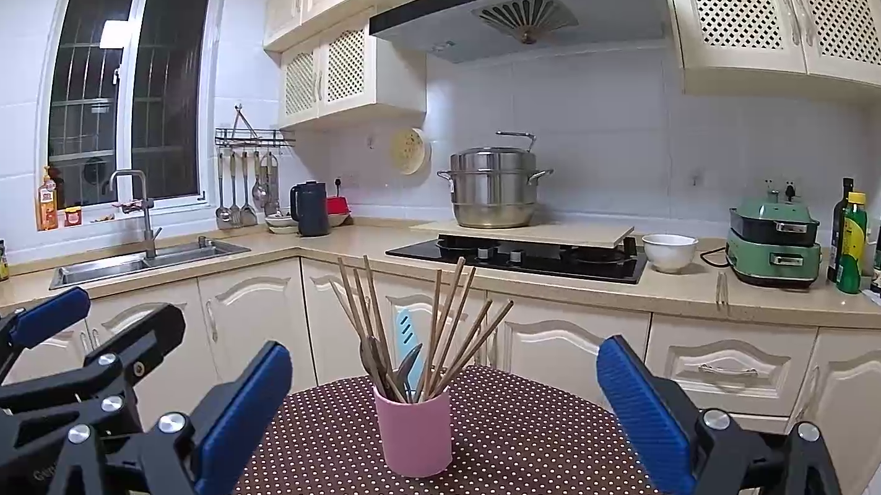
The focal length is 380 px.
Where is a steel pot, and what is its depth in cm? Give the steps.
Location: (491, 182)
Opposite edges: (453, 208), (536, 166)
Size in pixels = sqrt((536 - 453)^2 + (208 - 166)^2) = 93 px
True size: about 29.5 cm
Distance = focal length * true size / size in pixels = 380 * 29.5 / 93 = 120.5 cm
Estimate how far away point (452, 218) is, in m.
1.680
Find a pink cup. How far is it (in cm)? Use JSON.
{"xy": [416, 434], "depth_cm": 36.0}
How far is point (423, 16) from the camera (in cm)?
103.6
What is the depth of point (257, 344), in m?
1.261
